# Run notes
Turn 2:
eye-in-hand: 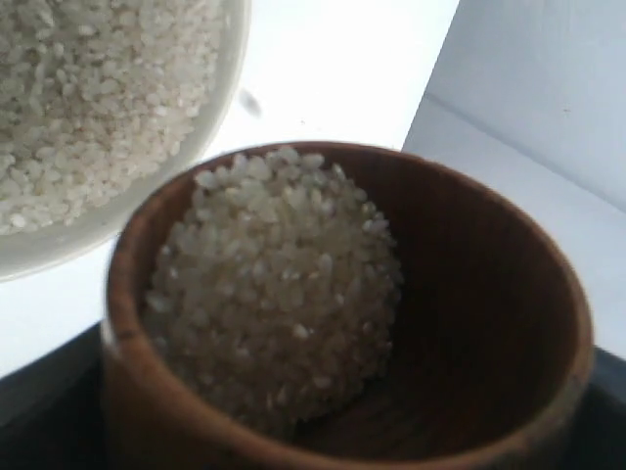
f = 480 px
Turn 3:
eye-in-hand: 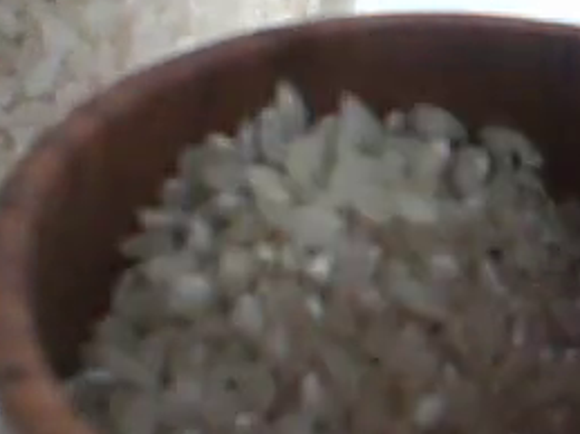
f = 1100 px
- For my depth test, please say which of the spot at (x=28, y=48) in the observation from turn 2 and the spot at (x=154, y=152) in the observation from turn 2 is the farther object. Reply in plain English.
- the spot at (x=154, y=152) in the observation from turn 2
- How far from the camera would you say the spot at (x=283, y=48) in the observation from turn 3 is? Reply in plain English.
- Around 10.5 centimeters.
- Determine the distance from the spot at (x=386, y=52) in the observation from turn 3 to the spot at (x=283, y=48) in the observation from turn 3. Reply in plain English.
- It comes to 1.1 centimeters.
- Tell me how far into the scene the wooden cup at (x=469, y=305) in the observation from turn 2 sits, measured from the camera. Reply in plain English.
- The camera is 10.2 centimeters from the wooden cup at (x=469, y=305) in the observation from turn 2.
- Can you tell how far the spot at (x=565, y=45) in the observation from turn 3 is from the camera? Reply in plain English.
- That's 10.7 centimeters.
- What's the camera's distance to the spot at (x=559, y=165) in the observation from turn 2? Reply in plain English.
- It's about 49.3 centimeters away.
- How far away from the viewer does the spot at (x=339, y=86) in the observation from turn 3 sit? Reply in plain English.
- Close to 10.9 centimeters.
